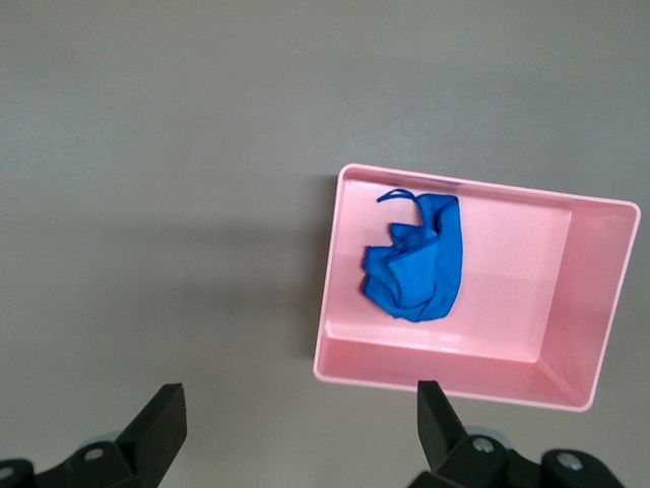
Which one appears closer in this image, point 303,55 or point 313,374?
point 303,55

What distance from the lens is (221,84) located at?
0.487 m

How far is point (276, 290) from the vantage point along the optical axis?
52.9cm

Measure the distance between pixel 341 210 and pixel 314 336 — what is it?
17.5 cm

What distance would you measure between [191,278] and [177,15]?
0.328 meters

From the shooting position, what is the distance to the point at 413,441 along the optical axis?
1.857 feet

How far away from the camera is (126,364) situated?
548 mm

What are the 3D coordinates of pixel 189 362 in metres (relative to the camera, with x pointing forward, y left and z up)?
(0.547, 0.193, -0.163)

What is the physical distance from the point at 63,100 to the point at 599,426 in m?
0.852

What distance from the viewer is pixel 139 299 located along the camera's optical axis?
1.746 ft

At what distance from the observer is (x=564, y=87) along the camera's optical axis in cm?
48.5

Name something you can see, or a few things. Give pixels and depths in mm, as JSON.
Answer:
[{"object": "pink bin", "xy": [457, 366], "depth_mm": 511}, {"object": "cloth", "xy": [416, 259], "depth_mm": 478}]

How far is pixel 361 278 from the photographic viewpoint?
0.526m

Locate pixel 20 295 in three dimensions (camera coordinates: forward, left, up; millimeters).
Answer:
(533, 420, -68)

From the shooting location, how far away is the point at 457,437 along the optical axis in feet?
0.370

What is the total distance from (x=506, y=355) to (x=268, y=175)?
40.6 cm

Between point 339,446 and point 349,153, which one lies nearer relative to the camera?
point 349,153
